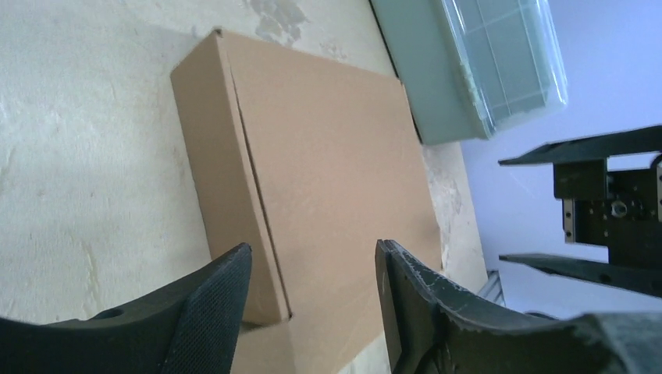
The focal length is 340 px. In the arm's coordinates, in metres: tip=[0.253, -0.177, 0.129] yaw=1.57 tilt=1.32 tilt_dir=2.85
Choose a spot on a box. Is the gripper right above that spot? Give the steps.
Box: at (304, 148)
Where the gripper would land: (185, 265)
Offset right in the image ≈ 0.045 m
Offset up in the image ≈ 0.083 m
Image right, in the arm's axes = (cos(yaw), sin(yaw)) = (cos(1.57), sin(1.57)) = (0.001, 1.000)
Image up, in the arm's axes = (-sin(yaw), cos(yaw)) = (-1.000, 0.001)
Move = offset right * image right + offset up * image up = 0.045 * (0.001, 1.000) + 0.083 * (-1.000, 0.001) = (-0.083, 0.045) m
Goal = tip + move = (0.253, -0.177) + (-0.083, 0.045) = (0.170, -0.132) m
Distance to move = sqrt((-0.083)^2 + 0.045^2) = 0.094 m
Lined up (within 0.02 m)? 0.094 >= 0.02, so no
